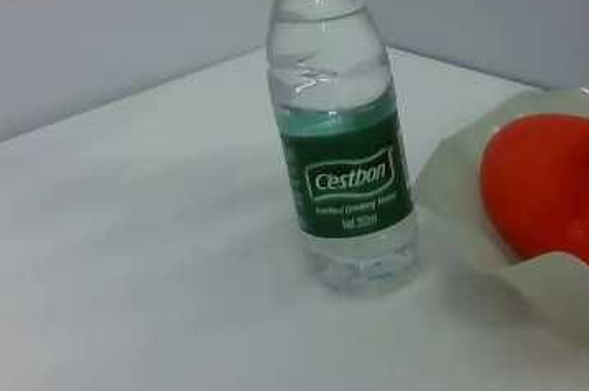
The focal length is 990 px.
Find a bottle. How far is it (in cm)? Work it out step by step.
Location: (328, 58)
Endpoints: (275, 115), (394, 92)
Size in the image = √((394 − 275)² + (115 − 92)²) = 121 px
Actual size ≈ 5.7 cm
Depth = focal length × actual size ÷ size in the image = 990 × 5.7 ÷ 121 = 46.6 cm
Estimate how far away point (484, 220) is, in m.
0.46
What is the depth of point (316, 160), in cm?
45.9
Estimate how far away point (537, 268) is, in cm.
38.3
